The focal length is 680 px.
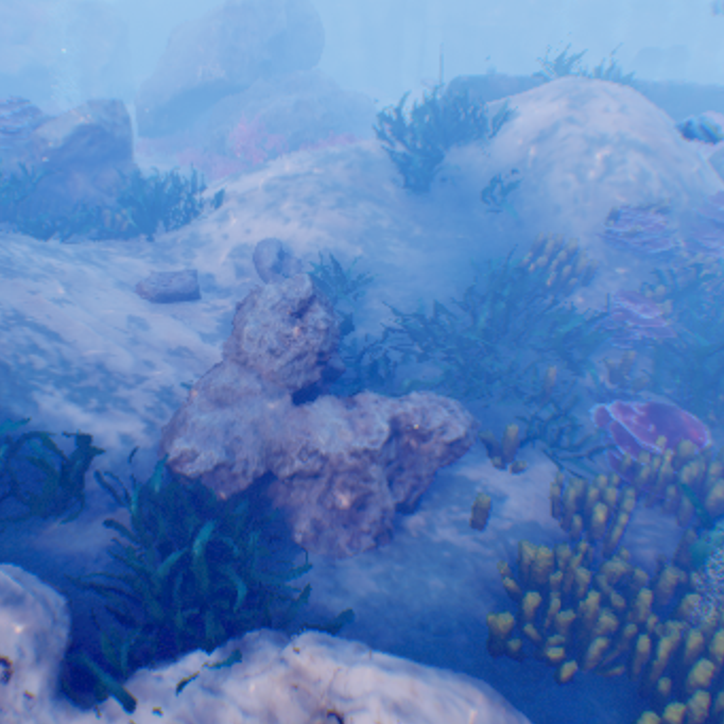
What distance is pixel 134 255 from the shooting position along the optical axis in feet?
42.1

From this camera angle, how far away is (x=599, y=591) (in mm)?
7084

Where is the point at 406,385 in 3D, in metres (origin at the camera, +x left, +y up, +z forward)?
(-0.58, -0.30, 10.11)

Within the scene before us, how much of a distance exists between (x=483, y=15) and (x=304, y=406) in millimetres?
35257

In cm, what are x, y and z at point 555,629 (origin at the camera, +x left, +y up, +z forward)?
(-167, -237, 669)

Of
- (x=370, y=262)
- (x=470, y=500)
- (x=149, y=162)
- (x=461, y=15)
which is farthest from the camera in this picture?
(x=461, y=15)

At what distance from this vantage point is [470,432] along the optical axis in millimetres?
8009

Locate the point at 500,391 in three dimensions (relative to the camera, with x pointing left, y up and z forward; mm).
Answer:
(-1891, -378, 10201)

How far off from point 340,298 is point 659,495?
5.88m

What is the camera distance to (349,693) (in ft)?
16.6

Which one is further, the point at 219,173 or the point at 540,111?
the point at 219,173

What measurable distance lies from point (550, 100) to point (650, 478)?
9498 millimetres

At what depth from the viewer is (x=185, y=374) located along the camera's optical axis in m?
9.50

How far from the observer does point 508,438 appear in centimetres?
894

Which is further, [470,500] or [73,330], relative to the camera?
[73,330]

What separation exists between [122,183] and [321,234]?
5.37m

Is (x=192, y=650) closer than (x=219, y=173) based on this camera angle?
Yes

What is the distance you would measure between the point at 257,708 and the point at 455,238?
1022cm

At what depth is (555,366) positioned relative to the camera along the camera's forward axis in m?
11.5

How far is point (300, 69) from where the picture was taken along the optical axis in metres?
26.9

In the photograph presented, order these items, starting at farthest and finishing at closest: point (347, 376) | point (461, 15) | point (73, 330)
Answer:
point (461, 15) → point (347, 376) → point (73, 330)

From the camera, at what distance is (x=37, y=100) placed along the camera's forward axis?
2694cm

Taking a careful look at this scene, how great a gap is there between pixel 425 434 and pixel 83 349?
187 inches
